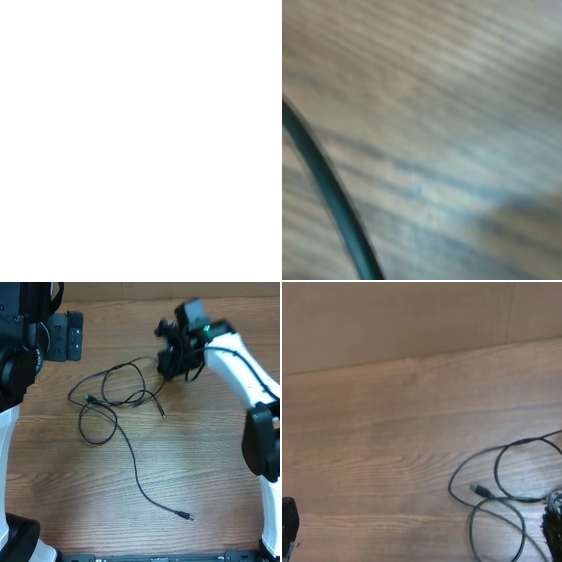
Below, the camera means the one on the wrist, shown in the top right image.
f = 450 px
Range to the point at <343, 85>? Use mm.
182mm.
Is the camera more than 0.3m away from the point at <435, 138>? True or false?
False.
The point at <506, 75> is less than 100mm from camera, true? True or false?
False.
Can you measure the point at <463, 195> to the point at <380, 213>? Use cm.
3.4cm.
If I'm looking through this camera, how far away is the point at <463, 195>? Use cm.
16.8cm.
